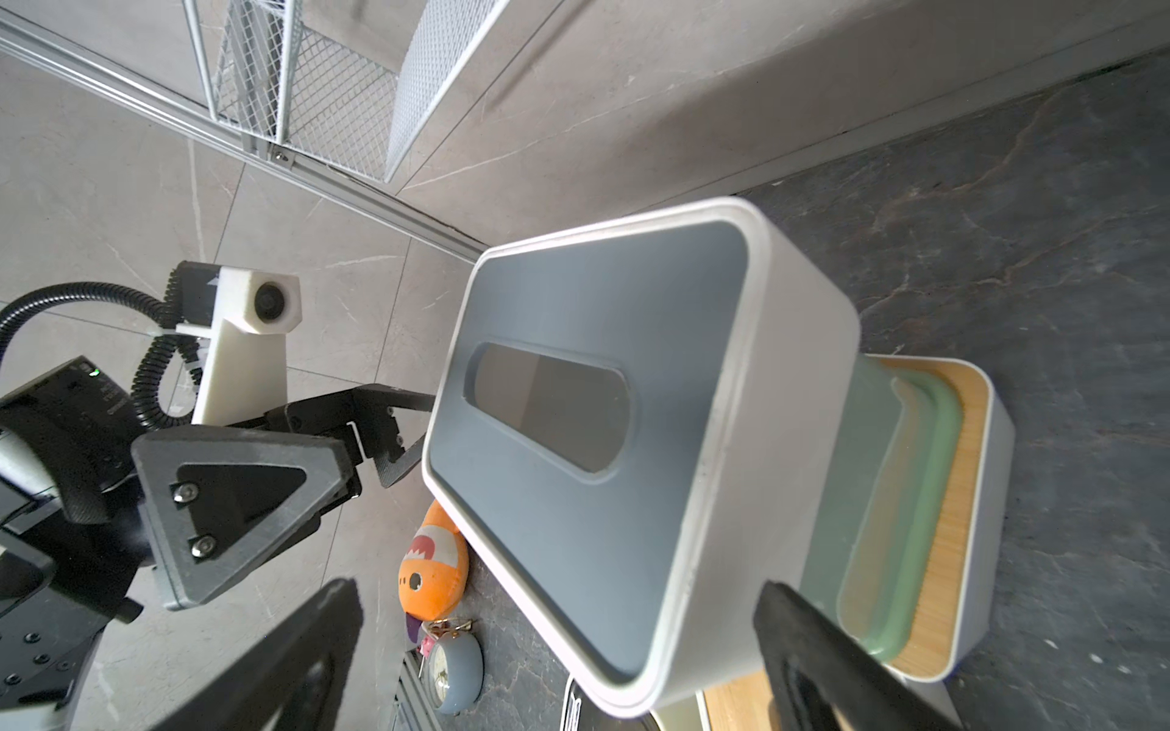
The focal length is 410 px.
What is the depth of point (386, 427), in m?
0.27
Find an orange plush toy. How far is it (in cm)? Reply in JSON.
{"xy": [432, 572], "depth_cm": 59.6}
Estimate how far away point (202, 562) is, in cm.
15.9
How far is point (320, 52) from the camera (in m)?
0.35
